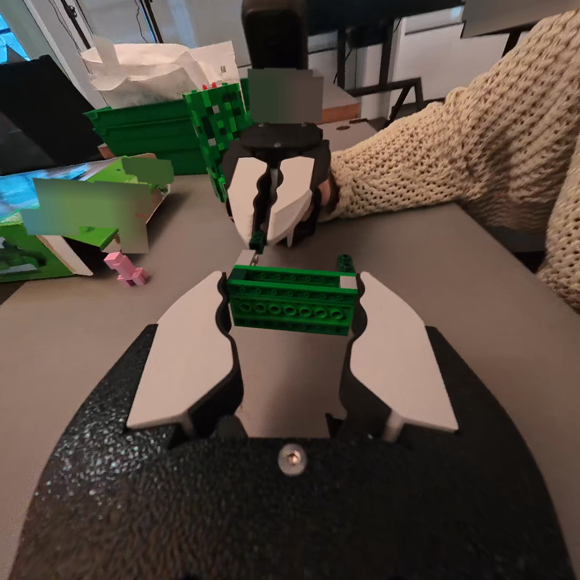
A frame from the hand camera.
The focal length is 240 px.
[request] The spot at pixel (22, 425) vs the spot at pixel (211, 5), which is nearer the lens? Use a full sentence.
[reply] Of the spot at pixel (22, 425) and the spot at pixel (211, 5), the shallower in depth is the spot at pixel (22, 425).
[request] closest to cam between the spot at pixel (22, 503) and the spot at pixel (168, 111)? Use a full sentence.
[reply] Measured from the camera, the closer of the spot at pixel (22, 503) and the spot at pixel (168, 111) is the spot at pixel (22, 503).
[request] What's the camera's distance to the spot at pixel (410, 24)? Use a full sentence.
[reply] The spot at pixel (410, 24) appears at a camera distance of 2698 millimeters.
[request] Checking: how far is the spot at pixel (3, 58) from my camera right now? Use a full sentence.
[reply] The camera is separated from the spot at pixel (3, 58) by 2824 millimeters.
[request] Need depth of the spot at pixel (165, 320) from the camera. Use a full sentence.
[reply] The distance from the camera to the spot at pixel (165, 320) is 91 millimeters.
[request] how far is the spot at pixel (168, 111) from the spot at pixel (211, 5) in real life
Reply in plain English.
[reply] Straight-line distance, the spot at pixel (211, 5) to the spot at pixel (168, 111): 3824 millimeters.
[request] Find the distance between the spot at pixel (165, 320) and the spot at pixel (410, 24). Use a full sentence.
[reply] From the spot at pixel (165, 320) to the spot at pixel (410, 24) it is 4177 millimeters.
